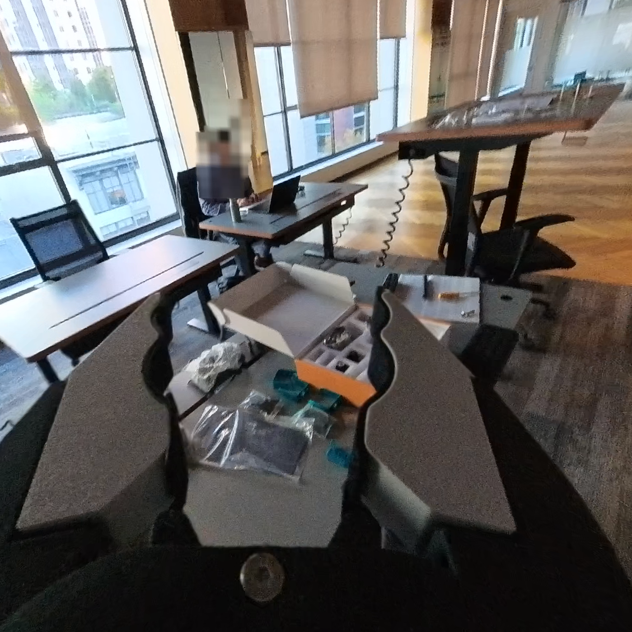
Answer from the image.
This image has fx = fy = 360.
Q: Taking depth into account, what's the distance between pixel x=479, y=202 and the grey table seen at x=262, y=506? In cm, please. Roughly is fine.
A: roughly 424 cm
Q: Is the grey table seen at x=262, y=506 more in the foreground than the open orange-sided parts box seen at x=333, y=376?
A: yes
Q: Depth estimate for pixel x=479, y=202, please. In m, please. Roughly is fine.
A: roughly 4.19 m
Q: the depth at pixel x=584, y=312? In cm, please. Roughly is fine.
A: roughly 244 cm
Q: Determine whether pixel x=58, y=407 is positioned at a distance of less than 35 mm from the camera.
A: no
